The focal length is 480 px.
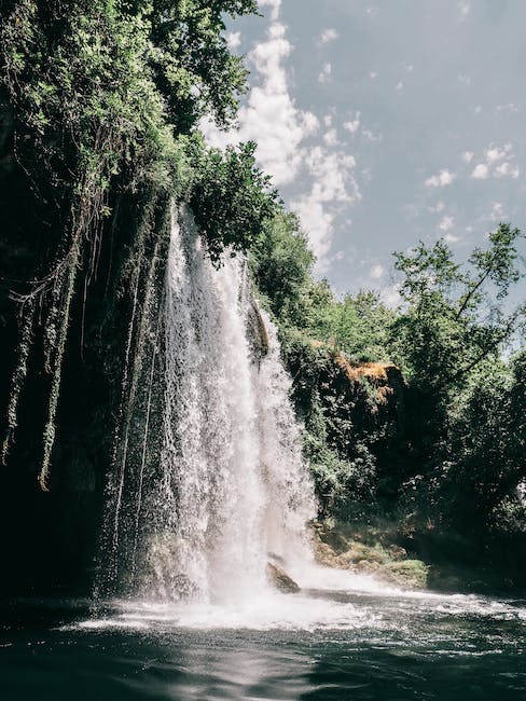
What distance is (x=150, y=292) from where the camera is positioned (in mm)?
9383

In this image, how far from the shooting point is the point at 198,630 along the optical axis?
687cm

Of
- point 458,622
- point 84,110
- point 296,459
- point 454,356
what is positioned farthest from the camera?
point 454,356

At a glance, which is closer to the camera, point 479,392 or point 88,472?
point 88,472

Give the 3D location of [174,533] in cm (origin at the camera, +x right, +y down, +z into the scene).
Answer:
(-182, 373, 990)

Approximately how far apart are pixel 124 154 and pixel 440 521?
50.5 ft

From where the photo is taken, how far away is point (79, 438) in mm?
9547

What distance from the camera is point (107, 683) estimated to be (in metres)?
4.49

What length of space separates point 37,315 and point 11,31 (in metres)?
3.92

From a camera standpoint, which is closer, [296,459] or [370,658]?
[370,658]

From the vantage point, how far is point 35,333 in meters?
7.86

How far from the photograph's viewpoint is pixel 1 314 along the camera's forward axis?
24.1 feet

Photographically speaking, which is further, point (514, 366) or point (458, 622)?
point (514, 366)

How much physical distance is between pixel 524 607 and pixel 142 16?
18.8m

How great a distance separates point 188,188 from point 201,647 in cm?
846

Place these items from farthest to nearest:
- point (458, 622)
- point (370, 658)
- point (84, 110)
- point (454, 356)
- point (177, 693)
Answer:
point (454, 356) → point (458, 622) → point (84, 110) → point (370, 658) → point (177, 693)

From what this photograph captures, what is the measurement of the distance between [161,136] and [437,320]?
16308 millimetres

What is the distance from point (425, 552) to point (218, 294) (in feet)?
37.9

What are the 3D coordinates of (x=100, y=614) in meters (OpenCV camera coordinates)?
(-2.66, 4.32, 7.93)

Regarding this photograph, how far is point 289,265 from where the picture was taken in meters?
20.2

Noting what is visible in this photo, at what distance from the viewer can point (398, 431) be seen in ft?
62.6

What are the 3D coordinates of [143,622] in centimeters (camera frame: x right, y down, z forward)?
(-179, 410, 729)

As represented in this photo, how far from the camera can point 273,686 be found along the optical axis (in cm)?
474
